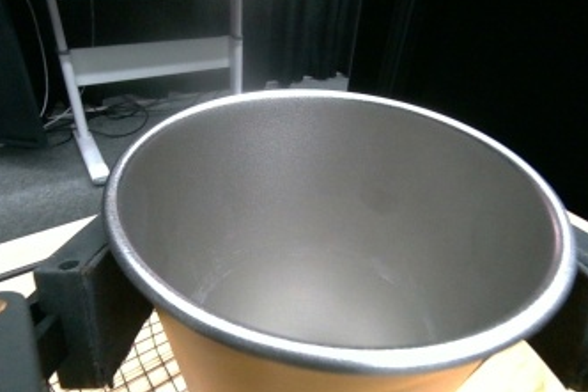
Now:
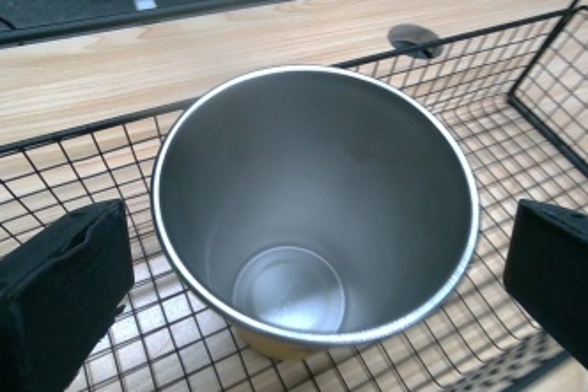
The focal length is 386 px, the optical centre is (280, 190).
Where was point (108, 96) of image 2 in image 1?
hidden
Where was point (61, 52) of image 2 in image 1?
[36, 244]
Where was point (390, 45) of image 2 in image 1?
hidden
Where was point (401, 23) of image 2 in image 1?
hidden
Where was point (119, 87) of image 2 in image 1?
hidden
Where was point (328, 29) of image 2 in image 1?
hidden
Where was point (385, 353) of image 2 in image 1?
out of view
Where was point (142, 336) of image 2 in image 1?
out of view
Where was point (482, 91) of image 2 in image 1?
hidden
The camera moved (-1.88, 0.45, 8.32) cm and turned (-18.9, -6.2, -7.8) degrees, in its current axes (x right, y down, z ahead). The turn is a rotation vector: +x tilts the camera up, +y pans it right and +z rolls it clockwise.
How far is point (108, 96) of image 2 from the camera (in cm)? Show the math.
Same point in image 1: hidden, so can't triangulate
Estimated depth ≈ 26.4 cm
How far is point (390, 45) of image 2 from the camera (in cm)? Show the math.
Same point in image 1: hidden, so can't triangulate
Estimated depth ≈ 32.7 cm
